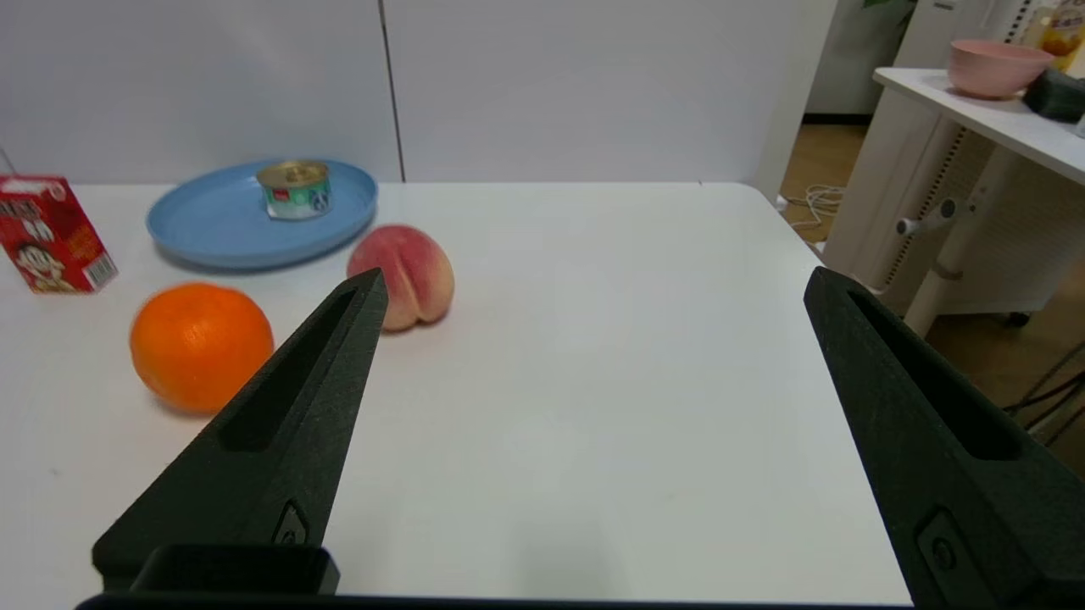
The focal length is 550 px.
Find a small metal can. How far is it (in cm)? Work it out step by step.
Location: (295, 185)
Endpoints: (263, 192), (329, 187)
Size in the image = √((329 − 263)² + (192 − 187)²) = 66 px
Physical size ≈ 5.8 cm
Depth = focal length × physical size / size in the image = 550 × 5.8 / 66 = 48.3 cm
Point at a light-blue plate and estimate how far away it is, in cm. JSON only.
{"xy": [213, 227], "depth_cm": 50.7}
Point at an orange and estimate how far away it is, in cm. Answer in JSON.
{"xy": [201, 344], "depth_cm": 30.1}
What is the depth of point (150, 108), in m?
0.545
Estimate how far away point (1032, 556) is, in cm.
6.0
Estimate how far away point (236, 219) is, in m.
0.521
